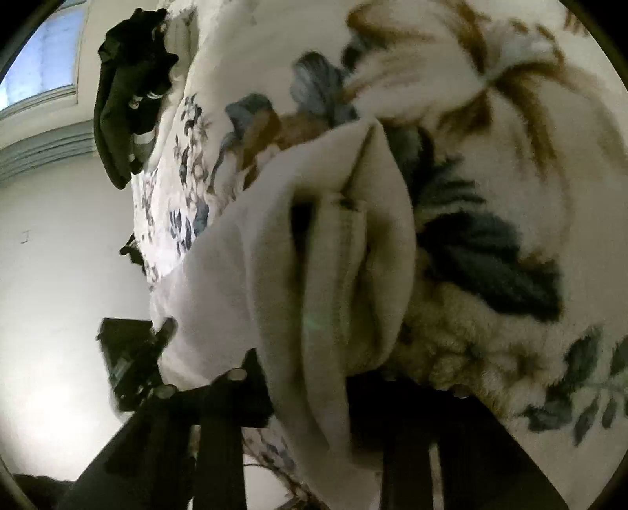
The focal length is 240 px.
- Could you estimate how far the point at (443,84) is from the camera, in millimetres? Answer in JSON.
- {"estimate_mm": 61}
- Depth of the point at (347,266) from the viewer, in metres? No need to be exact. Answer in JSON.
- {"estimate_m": 0.07}
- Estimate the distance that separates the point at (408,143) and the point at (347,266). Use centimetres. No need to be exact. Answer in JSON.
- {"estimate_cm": 5}
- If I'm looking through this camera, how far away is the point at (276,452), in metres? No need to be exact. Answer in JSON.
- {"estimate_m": 0.25}
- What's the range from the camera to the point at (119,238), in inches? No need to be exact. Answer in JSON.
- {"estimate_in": 65}
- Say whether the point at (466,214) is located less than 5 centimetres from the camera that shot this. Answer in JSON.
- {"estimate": false}
